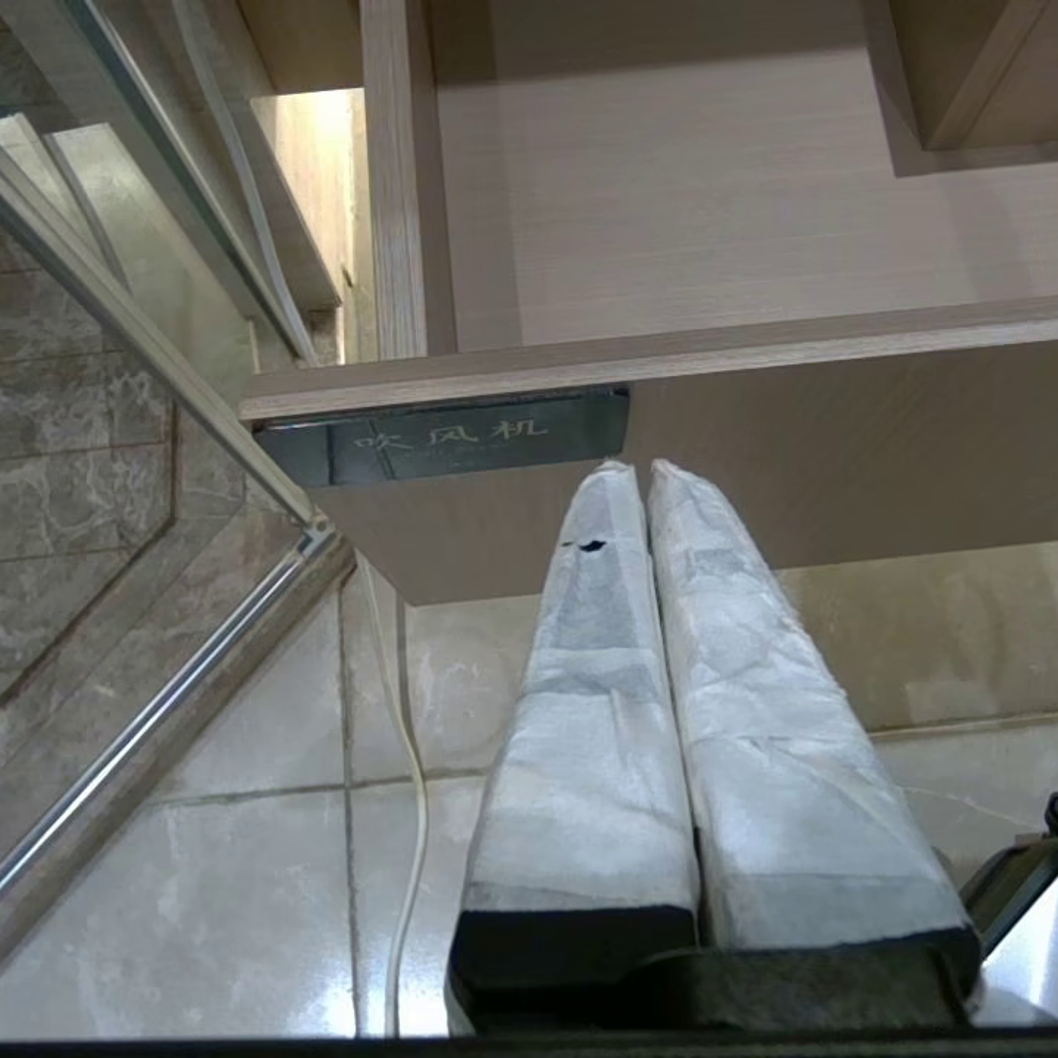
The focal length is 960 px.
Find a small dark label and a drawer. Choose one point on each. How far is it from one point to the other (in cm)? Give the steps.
Small dark label: at (445, 435), depth ~ 26.3 cm
Drawer: at (938, 412), depth ~ 28.8 cm
Offset in the image plane ~ 14.5 cm
Depth offset = 28.8 - 26.3 = 2.5 cm
Distance = sqrt(offset in the image plane**2 + depth offset**2) = sqrt(14.5**2 + 2.5**2) = 14.7 cm
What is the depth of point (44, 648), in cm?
63.1
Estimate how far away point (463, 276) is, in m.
0.467
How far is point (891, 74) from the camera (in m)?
0.496
